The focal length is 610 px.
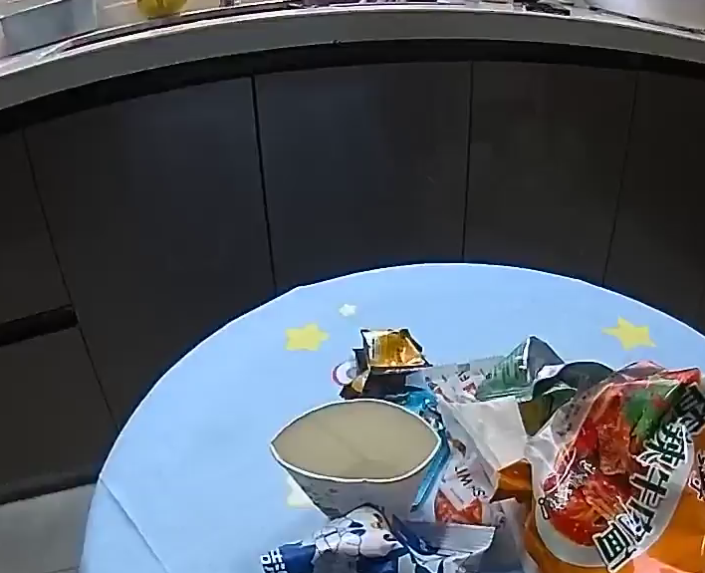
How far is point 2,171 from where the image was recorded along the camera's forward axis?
2.628 ft

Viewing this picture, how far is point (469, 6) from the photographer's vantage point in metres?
0.92

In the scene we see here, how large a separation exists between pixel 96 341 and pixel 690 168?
119.9 cm

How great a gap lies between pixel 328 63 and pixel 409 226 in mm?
318

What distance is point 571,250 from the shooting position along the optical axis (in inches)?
45.97

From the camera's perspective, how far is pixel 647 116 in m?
1.05

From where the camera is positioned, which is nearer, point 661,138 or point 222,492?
point 222,492

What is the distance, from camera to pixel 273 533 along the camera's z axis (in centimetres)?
35.0

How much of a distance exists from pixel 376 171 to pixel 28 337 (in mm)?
636

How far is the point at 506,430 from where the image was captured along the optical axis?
0.35m

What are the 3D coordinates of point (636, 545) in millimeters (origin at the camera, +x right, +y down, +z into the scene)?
(144, 122, 262)

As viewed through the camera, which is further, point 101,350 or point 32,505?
point 32,505

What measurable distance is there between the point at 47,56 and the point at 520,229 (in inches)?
34.12

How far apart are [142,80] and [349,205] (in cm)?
38.5

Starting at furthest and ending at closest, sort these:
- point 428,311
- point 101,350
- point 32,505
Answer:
point 32,505
point 101,350
point 428,311

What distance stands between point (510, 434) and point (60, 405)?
0.93 m

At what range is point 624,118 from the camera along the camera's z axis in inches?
41.18

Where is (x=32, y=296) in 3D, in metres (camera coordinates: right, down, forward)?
(-0.516, -0.010, 0.904)

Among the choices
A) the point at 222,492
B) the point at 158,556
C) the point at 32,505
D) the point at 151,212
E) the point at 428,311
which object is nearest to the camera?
the point at 158,556

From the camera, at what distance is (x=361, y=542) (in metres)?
0.27

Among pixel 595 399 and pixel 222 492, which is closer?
pixel 595 399

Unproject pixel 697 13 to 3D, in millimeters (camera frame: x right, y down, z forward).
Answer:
(740, -667, 1124)

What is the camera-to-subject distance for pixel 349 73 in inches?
35.09
